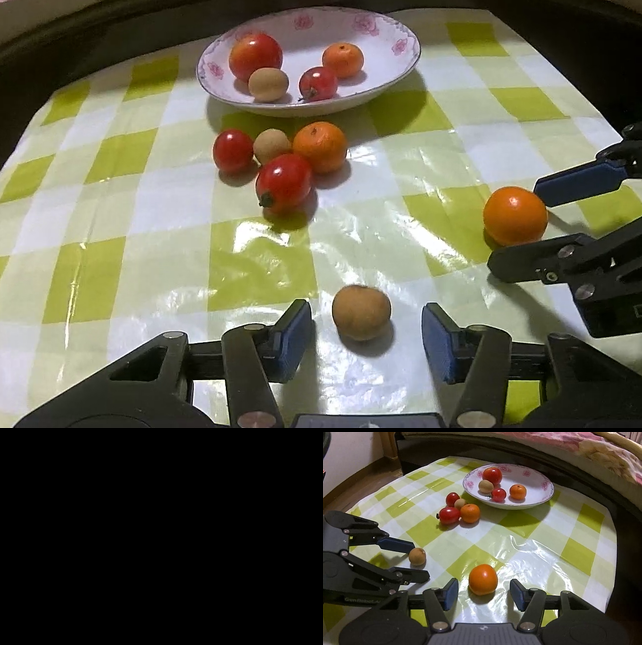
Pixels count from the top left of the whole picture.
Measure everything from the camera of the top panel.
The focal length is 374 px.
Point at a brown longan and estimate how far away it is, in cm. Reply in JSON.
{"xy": [361, 313], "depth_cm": 14.8}
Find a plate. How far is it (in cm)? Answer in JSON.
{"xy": [400, 38], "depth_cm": 29.8}
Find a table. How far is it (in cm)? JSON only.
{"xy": [121, 248], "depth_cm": 18.5}
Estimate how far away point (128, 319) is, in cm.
15.8
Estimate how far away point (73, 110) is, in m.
0.280
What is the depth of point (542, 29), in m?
0.402
